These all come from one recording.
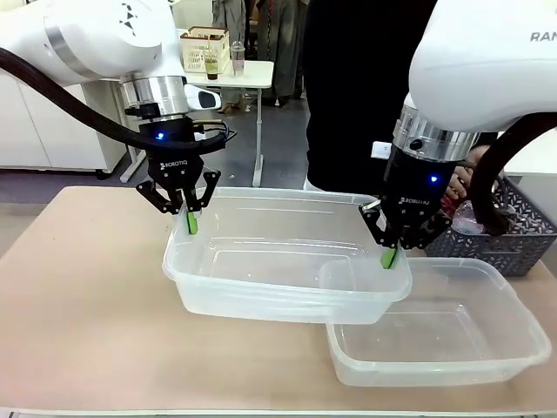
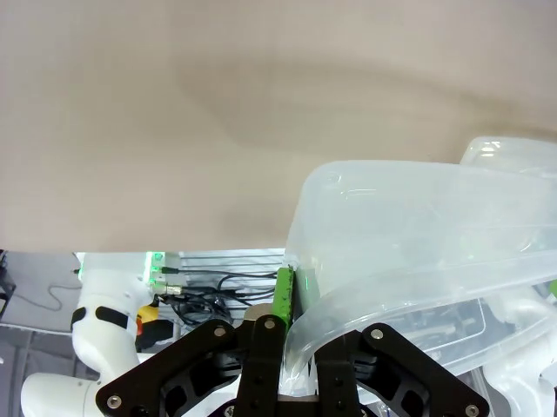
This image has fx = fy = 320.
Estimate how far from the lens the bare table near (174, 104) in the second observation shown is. 0.259 metres
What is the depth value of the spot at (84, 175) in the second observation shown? 0.296 metres
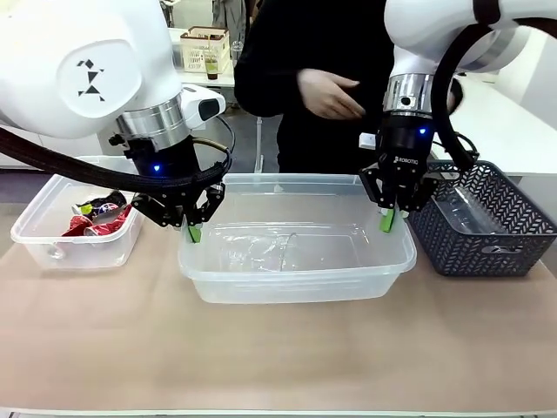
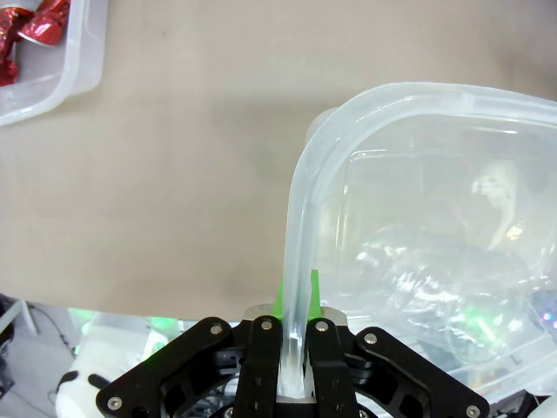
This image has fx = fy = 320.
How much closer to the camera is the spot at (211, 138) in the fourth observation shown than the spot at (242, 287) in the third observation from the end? 0.412 metres
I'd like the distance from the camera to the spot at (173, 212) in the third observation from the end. 0.353 metres
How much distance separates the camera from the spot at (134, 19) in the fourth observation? 0.264 metres
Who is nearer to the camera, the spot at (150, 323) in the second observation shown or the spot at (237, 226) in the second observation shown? The spot at (237, 226) in the second observation shown
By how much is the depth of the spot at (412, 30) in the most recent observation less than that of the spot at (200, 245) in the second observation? 0.112 metres
